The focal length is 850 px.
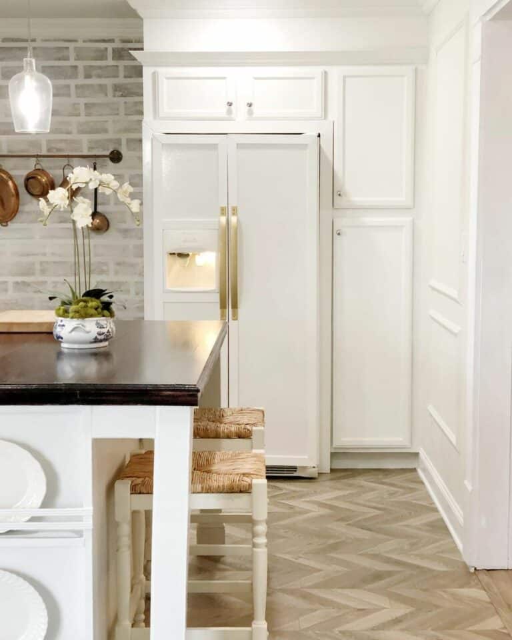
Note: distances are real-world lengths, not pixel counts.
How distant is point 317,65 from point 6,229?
219 centimetres

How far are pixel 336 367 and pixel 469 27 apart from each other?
1.96 meters

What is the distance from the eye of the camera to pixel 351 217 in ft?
15.2

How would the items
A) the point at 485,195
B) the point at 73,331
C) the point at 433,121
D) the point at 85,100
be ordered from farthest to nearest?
1. the point at 85,100
2. the point at 433,121
3. the point at 485,195
4. the point at 73,331

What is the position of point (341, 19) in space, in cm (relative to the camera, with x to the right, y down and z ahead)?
(46, -160, 451)

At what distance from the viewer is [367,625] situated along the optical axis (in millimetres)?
2896

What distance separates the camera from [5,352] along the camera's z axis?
263 centimetres

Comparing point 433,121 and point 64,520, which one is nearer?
point 64,520

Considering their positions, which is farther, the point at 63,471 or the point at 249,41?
the point at 249,41

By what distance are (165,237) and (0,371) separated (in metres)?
2.34

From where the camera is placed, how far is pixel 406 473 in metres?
4.73

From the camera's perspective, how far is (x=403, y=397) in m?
4.71

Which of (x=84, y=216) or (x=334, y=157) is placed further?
(x=334, y=157)

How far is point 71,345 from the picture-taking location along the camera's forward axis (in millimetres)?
2705

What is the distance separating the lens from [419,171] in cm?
459

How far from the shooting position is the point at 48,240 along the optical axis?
5309 millimetres

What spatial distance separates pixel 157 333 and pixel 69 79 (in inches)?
106

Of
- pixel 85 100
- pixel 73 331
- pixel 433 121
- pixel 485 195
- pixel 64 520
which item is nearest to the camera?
pixel 64 520

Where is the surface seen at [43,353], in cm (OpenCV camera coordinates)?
(-66, 10, 262)

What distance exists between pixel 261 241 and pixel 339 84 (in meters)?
0.95

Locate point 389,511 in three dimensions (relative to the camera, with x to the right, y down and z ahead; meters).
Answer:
(0.64, 0.92, 4.08)

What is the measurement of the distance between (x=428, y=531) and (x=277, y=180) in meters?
1.94

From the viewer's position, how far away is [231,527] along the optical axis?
12.6 feet
